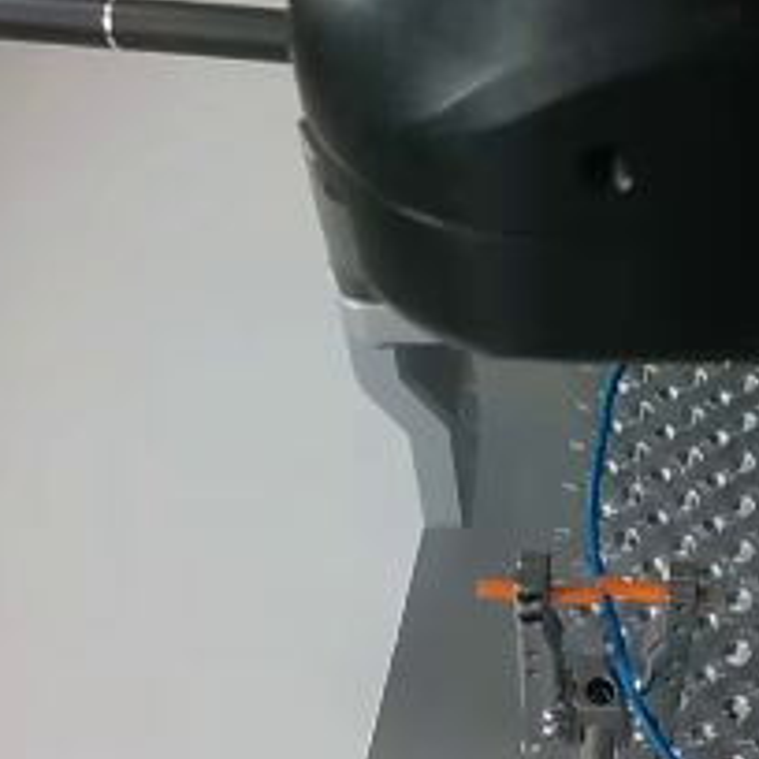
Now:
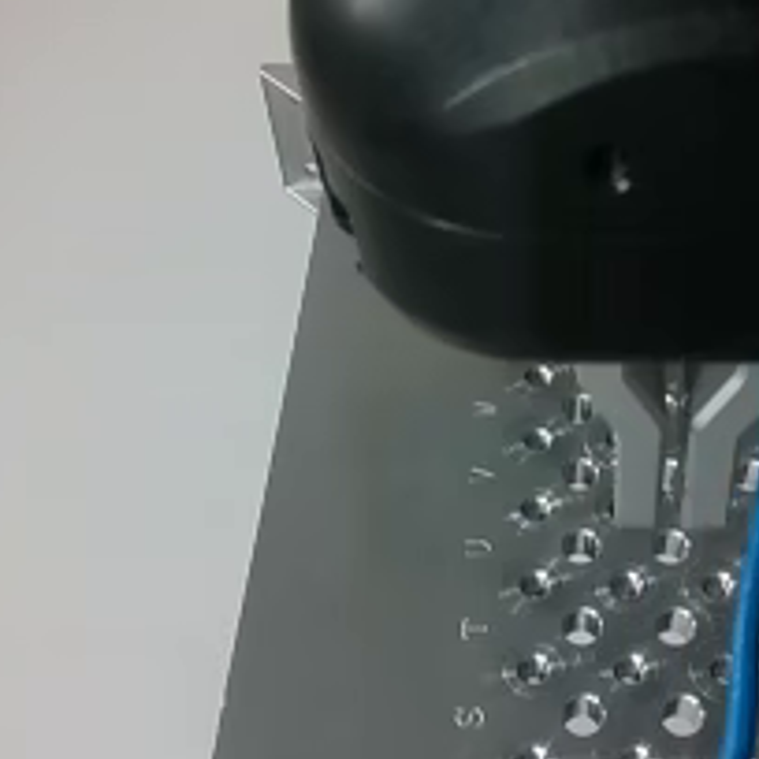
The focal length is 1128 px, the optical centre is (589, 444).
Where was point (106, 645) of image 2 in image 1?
[330, 570]
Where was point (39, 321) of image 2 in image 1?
[291, 360]
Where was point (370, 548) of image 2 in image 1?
[495, 527]
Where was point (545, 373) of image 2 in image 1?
[616, 426]
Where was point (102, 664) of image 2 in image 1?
[327, 581]
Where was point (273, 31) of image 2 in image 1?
hidden
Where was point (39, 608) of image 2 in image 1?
[290, 543]
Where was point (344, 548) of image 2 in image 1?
[479, 525]
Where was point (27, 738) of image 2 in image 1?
[283, 619]
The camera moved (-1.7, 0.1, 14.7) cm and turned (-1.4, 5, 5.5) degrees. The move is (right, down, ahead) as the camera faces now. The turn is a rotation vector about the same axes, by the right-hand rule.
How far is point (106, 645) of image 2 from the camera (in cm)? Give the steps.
Same point in image 1: (330, 570)
Lens distortion: small
With the camera's turn undone = (330, 570) rotated by (1.4, -5, -5.5) degrees = (237, 574)
Disparity in x = 237 - 106 = 131 px
Pixels from centre = 237 - 589 = -352 px
Depth = (focal length * move right - pixels from centre * move ahead) / disparity = (1128 * (-1.7) - (-352) * 14.7) / 131 = (-1917.6 - (-5174.4)) / 131 = 3256.8 / 131 = 24.9 cm
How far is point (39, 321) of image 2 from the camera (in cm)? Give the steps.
Same point in image 1: (291, 360)
Lens distortion: small
With the camera's turn undone = (291, 360) rotated by (1.4, -5, -5.5) degrees = (174, 364)
Disparity in x = 174 - 39 = 135 px
Pixels from centre = 174 - 589 = -415 px
Depth = (focal length * move right - pixels from centre * move ahead) / disparity = (1128 * (-1.7) - (-415) * 14.7) / 135 = (-1917.6 - (-6100.5)) / 135 = 4182.9 / 135 = 31.0 cm
